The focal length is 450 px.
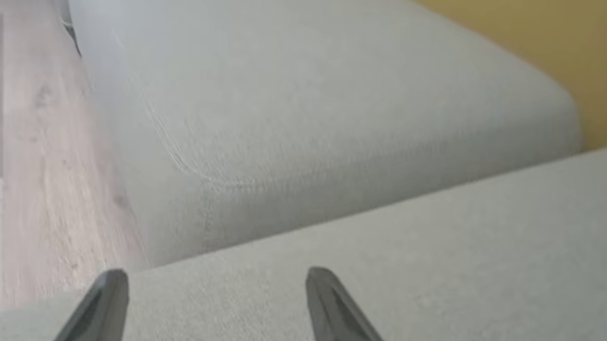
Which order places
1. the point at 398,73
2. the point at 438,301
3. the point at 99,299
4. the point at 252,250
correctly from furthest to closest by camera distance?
the point at 398,73
the point at 252,250
the point at 438,301
the point at 99,299

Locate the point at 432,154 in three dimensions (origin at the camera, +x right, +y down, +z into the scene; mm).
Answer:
(141, -15, 550)

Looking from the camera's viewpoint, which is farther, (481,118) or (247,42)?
(247,42)

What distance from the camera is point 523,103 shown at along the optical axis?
632 millimetres

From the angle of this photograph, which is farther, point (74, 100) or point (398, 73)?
point (74, 100)

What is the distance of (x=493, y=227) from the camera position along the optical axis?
0.38m

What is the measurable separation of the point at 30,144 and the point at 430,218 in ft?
3.38

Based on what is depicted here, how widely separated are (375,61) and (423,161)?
167 mm

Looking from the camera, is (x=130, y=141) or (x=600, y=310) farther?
(x=130, y=141)

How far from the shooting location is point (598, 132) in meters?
0.72

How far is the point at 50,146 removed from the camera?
1.05 metres

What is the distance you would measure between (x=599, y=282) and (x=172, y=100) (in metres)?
0.46

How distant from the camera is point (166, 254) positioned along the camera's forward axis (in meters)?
0.51

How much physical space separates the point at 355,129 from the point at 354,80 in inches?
3.59

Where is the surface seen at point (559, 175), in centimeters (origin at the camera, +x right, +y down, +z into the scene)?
(23.3, 0.7, 46.8)

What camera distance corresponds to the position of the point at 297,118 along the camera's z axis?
1.733 feet

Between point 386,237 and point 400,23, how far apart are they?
48.4cm

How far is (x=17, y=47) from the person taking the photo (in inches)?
59.63

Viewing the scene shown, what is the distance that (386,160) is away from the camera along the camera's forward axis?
20.59 inches

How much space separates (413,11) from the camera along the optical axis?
835mm

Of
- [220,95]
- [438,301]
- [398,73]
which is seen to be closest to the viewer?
[438,301]

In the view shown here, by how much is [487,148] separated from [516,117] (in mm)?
63

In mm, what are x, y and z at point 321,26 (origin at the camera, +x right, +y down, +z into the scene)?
(21, -208, 717)
